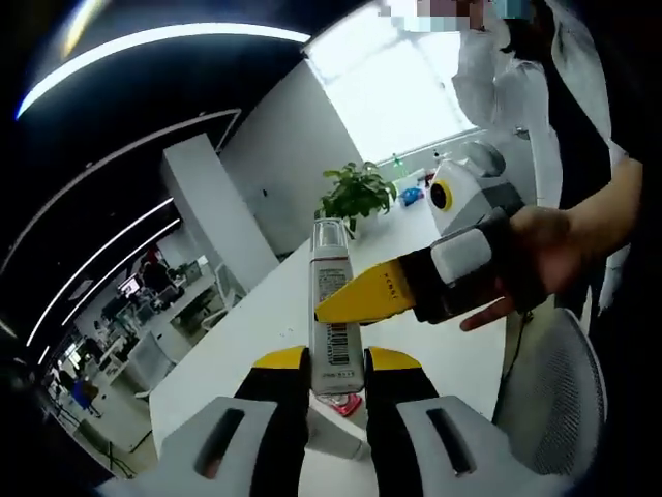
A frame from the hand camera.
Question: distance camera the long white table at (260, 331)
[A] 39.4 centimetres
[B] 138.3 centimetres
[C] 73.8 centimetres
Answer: C

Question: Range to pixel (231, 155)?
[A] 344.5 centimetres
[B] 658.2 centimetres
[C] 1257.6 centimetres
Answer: A

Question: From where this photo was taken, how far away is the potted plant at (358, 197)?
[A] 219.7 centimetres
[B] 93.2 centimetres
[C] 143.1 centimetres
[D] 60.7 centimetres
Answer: B

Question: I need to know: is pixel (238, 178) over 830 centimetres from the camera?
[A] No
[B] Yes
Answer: A

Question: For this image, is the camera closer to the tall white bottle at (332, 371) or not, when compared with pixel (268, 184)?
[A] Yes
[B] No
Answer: A

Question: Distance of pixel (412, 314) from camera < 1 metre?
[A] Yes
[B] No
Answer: A

